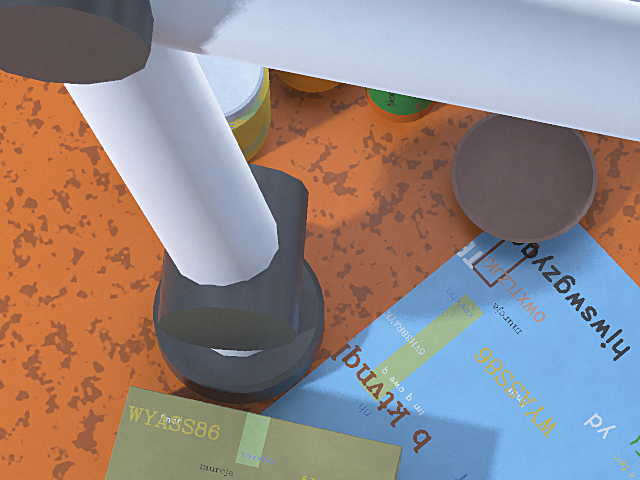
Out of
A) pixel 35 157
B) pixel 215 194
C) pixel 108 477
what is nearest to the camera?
pixel 215 194

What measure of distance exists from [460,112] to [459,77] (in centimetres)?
56.7

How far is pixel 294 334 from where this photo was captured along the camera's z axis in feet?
5.144

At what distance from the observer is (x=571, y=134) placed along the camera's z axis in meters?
1.747

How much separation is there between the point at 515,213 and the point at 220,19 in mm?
606

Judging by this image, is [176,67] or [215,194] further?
[215,194]

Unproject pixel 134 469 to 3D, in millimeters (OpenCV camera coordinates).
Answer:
(-124, 154, 1624)

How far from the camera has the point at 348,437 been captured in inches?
64.23

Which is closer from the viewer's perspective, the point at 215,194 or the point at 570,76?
the point at 570,76

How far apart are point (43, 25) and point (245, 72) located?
540 millimetres

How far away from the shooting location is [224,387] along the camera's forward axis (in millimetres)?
1668

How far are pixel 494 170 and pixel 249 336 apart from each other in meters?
0.270

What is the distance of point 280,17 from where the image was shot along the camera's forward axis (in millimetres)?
1177

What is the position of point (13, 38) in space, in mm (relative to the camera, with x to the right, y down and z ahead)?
(-147, -96, 1160)

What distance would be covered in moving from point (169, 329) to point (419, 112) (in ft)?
0.957

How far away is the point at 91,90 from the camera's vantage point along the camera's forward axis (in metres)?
1.252

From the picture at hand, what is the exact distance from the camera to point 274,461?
1.626 m

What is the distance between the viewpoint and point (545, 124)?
1.754 metres

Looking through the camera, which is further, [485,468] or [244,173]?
[485,468]

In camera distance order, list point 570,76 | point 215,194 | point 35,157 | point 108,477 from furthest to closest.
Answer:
point 35,157 → point 108,477 → point 215,194 → point 570,76

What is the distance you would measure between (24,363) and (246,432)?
0.595 ft

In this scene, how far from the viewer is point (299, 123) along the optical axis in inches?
69.72

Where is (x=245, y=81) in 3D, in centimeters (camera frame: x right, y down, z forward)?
(-5.2, -11.0, 167.5)
